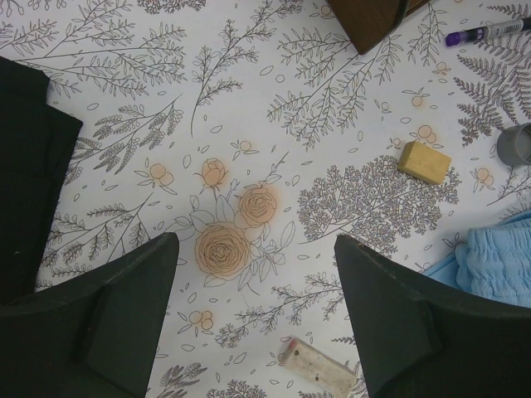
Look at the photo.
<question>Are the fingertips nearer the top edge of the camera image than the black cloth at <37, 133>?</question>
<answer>no</answer>
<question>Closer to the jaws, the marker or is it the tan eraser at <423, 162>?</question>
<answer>the tan eraser</answer>
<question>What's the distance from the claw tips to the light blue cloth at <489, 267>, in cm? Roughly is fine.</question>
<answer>17 cm</answer>
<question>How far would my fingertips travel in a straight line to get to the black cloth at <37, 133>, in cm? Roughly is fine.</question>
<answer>16 cm</answer>
